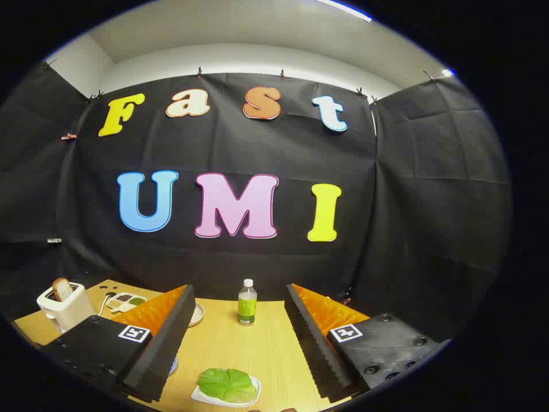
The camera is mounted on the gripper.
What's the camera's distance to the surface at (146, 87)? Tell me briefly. The distance between the lens and the surface at (146, 87) is 0.705 m.
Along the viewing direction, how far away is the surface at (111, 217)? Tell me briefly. The range from the camera to the surface at (111, 217) is 0.669 m.
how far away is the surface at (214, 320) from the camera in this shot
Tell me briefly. The surface at (214, 320) lies at roughly 0.528 m from the camera.
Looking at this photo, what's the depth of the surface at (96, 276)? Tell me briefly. Seen from the camera, the surface at (96, 276) lies at a depth of 0.631 m.
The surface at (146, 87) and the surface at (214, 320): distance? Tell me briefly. The surface at (214, 320) lies at a distance from the surface at (146, 87) of about 1.429 m.
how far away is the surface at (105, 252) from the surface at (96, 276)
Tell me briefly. The distance of the surface at (96, 276) from the surface at (105, 252) is about 0.229 m.
